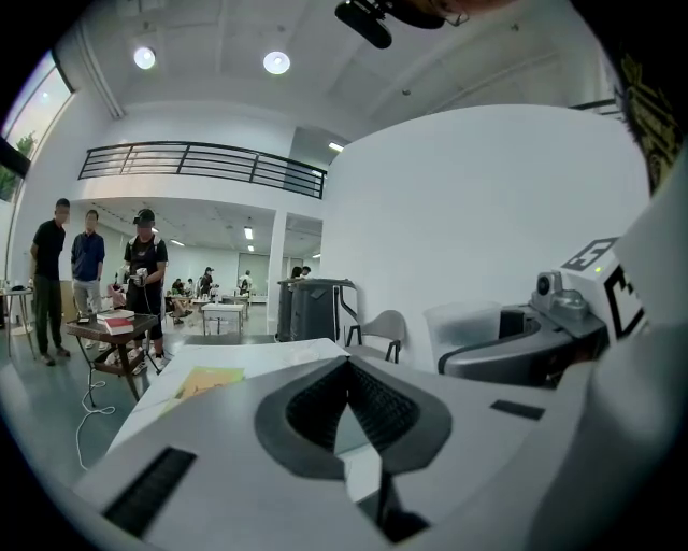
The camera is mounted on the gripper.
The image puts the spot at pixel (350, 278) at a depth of 2.19 m.
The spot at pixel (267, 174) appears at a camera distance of 2.85 m.
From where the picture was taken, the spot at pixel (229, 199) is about 2.40 m away.
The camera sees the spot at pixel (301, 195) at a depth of 3.05 m.
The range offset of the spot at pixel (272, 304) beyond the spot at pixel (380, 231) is 1.05 m.
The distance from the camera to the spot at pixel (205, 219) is 3.14 m.
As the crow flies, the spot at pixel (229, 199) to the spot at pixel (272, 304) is 2.09 m.
